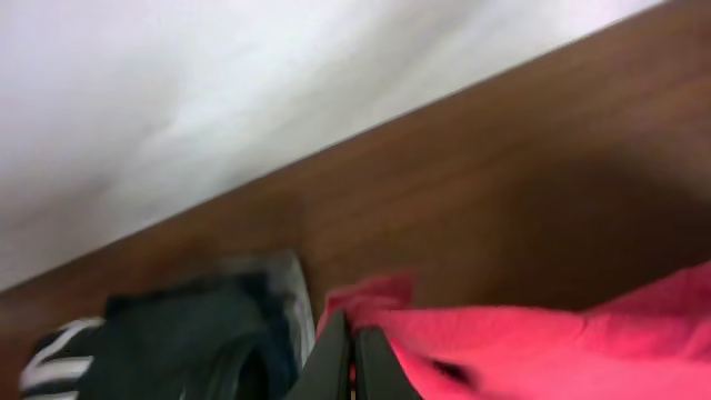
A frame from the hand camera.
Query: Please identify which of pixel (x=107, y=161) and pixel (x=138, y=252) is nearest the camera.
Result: Pixel (x=107, y=161)
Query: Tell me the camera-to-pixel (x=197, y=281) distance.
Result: ~15.1 inches
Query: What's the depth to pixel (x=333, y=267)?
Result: ~17.9 inches
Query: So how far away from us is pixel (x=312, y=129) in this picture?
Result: ~18.2 inches
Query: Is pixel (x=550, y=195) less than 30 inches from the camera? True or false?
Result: True
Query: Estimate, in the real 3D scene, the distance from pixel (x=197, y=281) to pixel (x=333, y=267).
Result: ~6.2 inches
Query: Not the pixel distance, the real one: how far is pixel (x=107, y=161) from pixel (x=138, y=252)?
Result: ~7.6 inches
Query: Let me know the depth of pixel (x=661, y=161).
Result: ~15.8 inches
